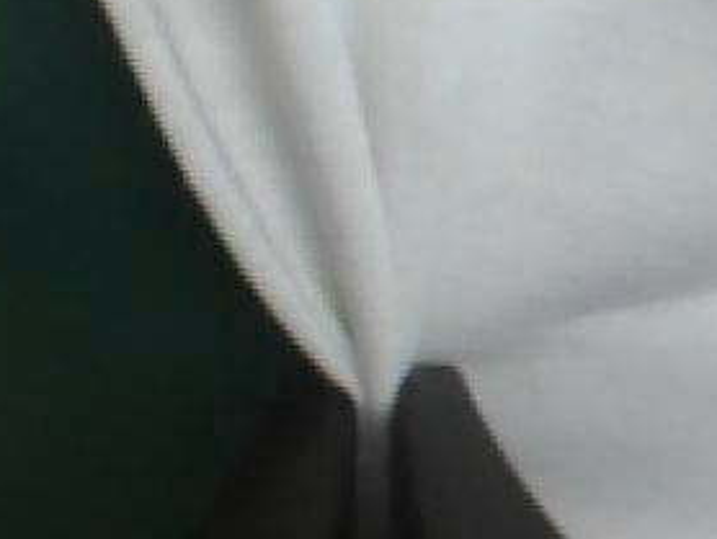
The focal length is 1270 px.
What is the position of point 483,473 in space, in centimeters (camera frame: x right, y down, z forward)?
(0.9, 1.5, 9.7)

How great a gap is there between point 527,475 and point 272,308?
30mm

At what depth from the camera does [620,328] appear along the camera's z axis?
0.384 ft

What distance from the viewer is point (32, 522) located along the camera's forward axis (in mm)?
117

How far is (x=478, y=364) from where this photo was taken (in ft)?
0.386

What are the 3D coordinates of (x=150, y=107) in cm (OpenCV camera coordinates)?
(-1.7, -1.3, 10.3)

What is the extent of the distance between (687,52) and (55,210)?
5.5cm

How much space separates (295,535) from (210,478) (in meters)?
0.030

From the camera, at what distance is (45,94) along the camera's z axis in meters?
0.101

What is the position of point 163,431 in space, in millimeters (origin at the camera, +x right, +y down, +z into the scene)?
(-17, 14, 115)

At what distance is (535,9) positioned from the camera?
10.8 cm

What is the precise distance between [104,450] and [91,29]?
3.8 cm

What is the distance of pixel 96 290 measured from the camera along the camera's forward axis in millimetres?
108

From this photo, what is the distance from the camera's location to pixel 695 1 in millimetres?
108

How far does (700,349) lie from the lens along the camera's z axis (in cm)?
11.7

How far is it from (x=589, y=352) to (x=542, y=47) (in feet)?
0.094

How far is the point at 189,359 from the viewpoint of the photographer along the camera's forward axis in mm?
112

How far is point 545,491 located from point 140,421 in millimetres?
38
